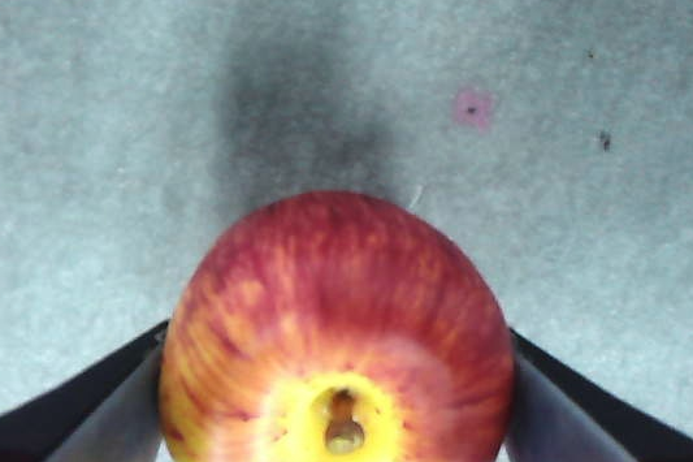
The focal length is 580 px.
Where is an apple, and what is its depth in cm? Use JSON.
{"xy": [337, 355], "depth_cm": 9.8}
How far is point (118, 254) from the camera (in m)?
0.163
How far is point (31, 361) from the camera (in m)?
0.168
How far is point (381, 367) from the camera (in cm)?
9.9
